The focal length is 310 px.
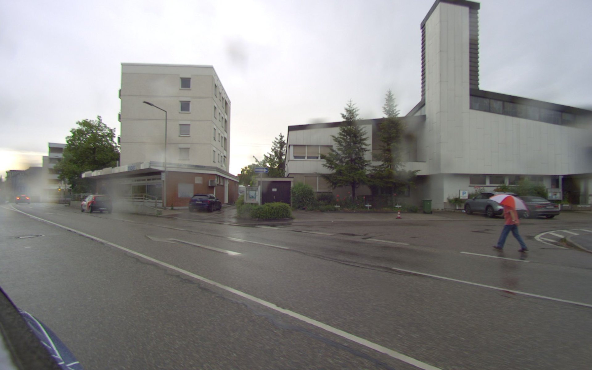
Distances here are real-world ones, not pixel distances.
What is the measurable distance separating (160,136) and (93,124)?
2376 cm

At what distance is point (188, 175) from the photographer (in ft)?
92.2

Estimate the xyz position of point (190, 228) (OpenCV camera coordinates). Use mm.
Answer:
(-4352, 1880, 13258)

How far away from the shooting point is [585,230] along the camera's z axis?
13.2 m

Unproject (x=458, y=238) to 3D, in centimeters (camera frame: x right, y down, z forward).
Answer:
(589, 187, 1087)

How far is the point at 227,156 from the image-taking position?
49.0 metres

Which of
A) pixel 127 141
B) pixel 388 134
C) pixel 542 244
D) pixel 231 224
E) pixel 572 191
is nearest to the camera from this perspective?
pixel 542 244

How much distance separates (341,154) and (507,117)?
1460 cm

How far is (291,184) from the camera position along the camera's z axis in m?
25.8

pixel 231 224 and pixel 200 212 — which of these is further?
pixel 200 212

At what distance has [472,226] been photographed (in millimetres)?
14827

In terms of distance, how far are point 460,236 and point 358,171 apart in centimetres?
1349

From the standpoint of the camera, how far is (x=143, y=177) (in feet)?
97.4

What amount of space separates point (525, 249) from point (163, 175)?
80.7ft

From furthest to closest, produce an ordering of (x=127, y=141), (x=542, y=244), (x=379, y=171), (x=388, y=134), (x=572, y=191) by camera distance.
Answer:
(x=127, y=141)
(x=572, y=191)
(x=388, y=134)
(x=379, y=171)
(x=542, y=244)

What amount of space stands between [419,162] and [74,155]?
4995 centimetres

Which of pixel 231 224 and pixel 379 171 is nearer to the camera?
pixel 231 224

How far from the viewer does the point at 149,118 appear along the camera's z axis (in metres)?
36.7

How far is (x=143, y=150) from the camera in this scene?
36.5 m

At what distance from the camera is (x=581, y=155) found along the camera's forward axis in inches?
1029

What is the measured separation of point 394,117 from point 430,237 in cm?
1535

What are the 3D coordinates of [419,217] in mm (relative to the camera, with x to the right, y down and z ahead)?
(7937, 2039, 19118)

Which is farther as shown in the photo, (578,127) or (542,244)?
(578,127)
